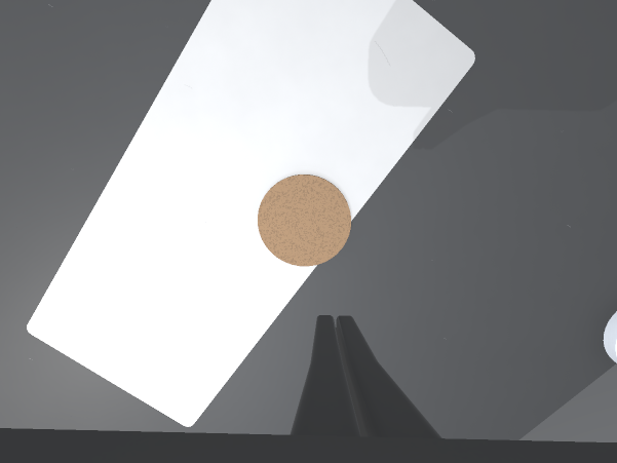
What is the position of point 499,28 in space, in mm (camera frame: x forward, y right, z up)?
(335, 175, 186)

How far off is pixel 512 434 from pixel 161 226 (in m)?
0.483

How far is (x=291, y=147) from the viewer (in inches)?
14.51

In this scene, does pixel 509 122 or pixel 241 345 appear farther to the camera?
pixel 241 345

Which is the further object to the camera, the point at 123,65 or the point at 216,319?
the point at 216,319

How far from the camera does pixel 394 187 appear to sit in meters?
0.375

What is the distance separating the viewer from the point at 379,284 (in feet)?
1.317

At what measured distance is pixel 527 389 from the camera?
42.6 cm

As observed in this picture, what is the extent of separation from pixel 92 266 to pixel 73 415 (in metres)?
0.208

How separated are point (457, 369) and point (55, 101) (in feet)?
1.701

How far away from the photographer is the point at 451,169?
36.8 cm

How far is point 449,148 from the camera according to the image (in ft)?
1.191

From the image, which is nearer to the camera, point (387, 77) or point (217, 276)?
point (387, 77)

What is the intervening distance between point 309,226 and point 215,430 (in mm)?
292

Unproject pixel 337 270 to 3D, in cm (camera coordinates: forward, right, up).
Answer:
(39.9, 3.1, -4.3)

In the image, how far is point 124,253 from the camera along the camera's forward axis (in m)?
0.404

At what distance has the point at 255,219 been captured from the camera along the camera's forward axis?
0.388m
